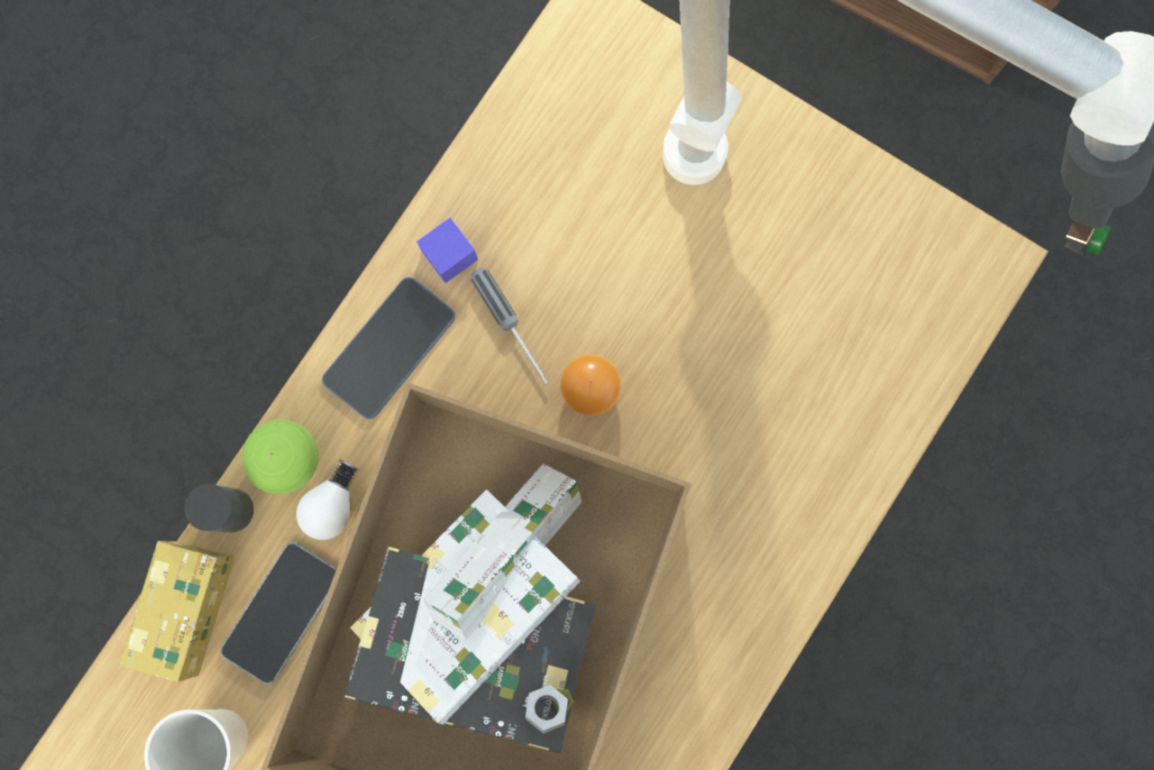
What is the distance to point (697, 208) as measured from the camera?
1.402 metres

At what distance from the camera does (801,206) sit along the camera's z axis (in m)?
1.402

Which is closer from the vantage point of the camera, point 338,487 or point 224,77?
point 338,487

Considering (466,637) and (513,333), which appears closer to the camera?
(466,637)

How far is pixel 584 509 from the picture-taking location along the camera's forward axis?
53.35 inches

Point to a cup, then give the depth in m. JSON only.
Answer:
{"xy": [196, 741], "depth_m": 1.324}

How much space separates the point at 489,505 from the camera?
129.0cm

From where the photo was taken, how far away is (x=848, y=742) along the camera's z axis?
6.363 ft

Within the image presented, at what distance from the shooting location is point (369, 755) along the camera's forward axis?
132.2 centimetres

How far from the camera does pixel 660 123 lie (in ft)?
4.646

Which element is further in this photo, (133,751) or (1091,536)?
(1091,536)

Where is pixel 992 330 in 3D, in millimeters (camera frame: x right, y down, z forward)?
(456, -60, 1381)

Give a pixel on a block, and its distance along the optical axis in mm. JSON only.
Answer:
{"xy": [447, 250], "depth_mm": 1352}

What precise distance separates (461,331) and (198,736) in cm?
51.1

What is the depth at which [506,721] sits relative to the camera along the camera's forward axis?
1.255m

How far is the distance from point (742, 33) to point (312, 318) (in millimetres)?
853

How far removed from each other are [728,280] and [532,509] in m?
0.341

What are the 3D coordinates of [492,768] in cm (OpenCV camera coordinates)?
(-8.8, 40.2, 131.9)

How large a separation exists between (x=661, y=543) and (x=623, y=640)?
0.116m
